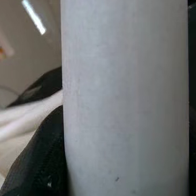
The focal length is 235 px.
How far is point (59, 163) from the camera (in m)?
0.064
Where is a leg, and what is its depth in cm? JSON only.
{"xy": [124, 64], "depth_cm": 5.6}
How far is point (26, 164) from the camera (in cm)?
6.1
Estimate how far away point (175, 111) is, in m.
0.060
